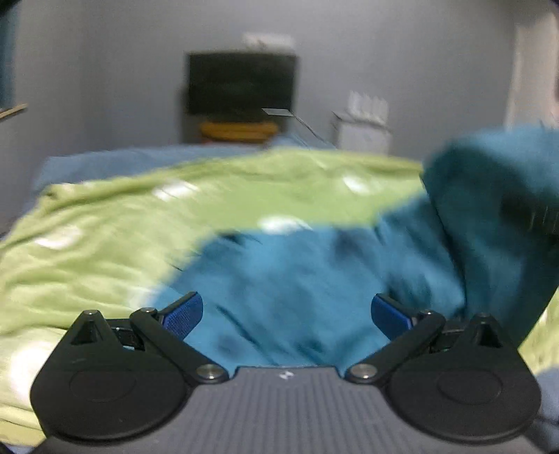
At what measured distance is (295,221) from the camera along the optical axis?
21.26 inches

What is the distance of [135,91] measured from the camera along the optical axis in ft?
5.403

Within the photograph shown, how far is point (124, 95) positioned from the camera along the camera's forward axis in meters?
1.644

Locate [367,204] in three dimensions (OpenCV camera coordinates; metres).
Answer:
(0.188, -0.075, 0.607)

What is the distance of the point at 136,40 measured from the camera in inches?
55.54

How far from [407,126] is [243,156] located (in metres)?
1.843

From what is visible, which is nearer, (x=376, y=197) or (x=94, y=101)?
(x=376, y=197)

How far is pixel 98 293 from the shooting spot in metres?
0.320

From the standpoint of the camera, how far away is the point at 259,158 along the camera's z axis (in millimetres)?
758

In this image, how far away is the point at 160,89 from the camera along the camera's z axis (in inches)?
66.24

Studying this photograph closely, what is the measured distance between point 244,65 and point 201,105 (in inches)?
17.26

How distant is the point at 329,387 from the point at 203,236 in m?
0.480

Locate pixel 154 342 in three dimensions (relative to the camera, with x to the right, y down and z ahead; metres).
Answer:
(-0.044, 0.035, 0.073)

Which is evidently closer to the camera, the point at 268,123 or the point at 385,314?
the point at 385,314

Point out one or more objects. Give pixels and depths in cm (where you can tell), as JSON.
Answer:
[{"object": "teal garment", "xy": [280, 286]}, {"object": "green bedsheet", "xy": [105, 224], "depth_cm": 44.7}]

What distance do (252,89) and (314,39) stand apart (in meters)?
0.662

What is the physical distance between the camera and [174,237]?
0.484 metres

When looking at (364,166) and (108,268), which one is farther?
(364,166)
